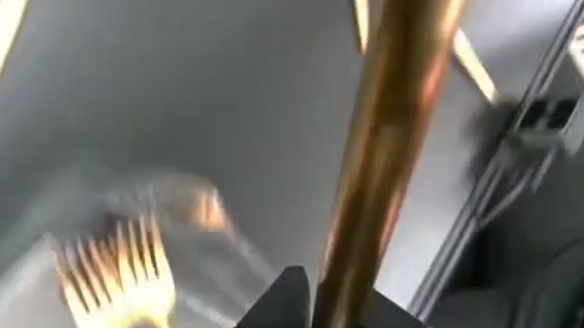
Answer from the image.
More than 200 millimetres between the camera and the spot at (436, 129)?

yes

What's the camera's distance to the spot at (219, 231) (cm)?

29.1 centimetres

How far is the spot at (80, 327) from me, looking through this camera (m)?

0.241 metres

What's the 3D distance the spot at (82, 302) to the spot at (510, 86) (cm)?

38.2 centimetres

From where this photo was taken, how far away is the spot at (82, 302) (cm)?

24.6 centimetres

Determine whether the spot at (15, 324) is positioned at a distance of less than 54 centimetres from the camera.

yes

